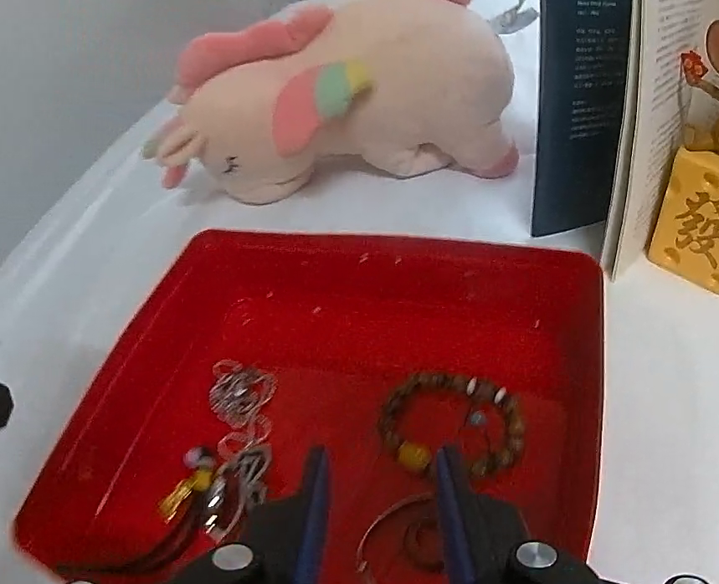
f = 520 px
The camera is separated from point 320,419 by 11.2 in.
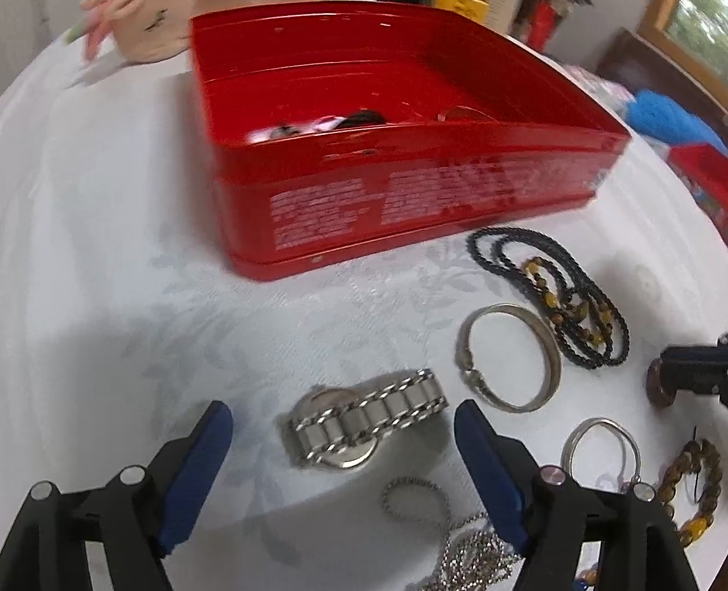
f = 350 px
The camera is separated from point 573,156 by 6.0 in.
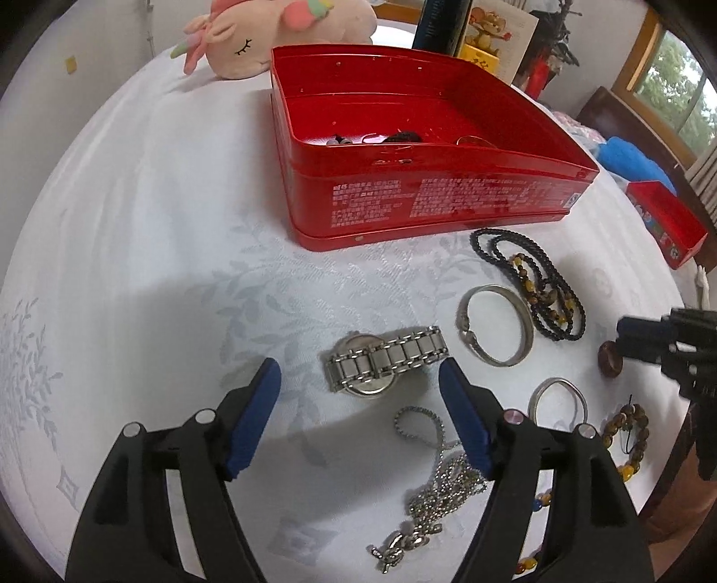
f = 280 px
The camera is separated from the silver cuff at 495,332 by 5.6 in.
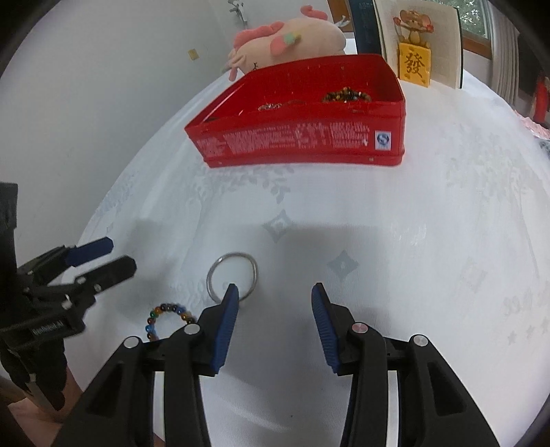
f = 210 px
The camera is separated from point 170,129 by 18.6 in.
